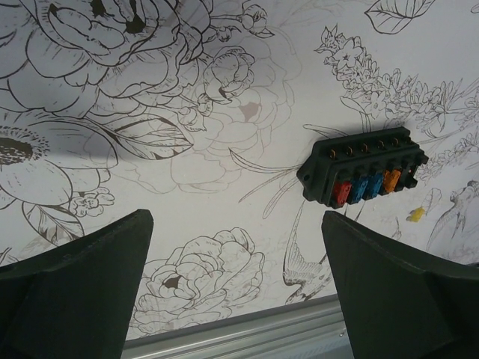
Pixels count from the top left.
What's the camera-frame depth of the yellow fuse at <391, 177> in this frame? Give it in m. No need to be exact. Somewhere near 0.22 meters.
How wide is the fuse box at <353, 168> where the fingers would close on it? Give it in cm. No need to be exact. My estimate is 5 centimeters.
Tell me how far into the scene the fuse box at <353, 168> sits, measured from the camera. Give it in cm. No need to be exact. 21 centimeters from the camera.
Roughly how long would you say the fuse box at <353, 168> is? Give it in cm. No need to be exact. Roughly 10 centimeters at its longest.
